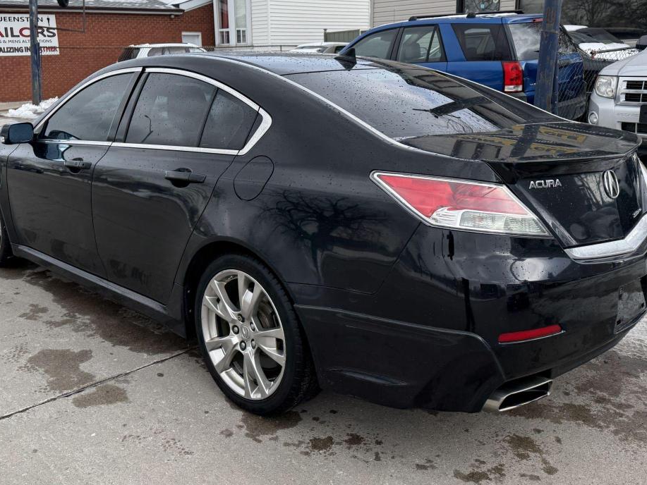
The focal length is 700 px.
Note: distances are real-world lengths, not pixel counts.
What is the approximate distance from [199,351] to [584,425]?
1.95 m

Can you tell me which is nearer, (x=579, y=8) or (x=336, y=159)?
(x=336, y=159)

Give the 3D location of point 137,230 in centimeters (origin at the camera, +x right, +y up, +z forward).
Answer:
(-95, 6, 352)

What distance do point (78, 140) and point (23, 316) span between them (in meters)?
1.18

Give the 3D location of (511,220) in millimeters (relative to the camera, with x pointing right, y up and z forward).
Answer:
(652, 76, 2471)

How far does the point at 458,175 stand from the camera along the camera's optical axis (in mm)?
2488

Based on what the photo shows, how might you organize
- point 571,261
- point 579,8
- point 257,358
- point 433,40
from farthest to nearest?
point 579,8 > point 433,40 > point 257,358 > point 571,261

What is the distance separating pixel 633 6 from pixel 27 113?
14.5 metres

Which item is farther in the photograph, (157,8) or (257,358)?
(157,8)

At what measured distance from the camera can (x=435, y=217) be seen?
8.06 feet

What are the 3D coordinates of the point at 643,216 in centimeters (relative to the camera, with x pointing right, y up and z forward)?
(139, 12, 313)

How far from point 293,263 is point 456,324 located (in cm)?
68

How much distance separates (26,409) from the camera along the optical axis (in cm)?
319

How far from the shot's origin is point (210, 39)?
26.6 meters

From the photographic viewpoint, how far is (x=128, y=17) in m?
23.4

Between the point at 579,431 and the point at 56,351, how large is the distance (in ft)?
8.79

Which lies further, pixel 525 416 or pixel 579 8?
pixel 579 8

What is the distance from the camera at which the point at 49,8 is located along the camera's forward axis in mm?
21116

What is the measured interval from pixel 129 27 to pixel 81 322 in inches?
848

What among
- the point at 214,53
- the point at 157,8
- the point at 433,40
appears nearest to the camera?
the point at 214,53

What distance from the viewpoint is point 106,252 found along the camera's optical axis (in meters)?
3.80

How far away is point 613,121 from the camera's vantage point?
760 cm

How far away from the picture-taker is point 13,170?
458 cm
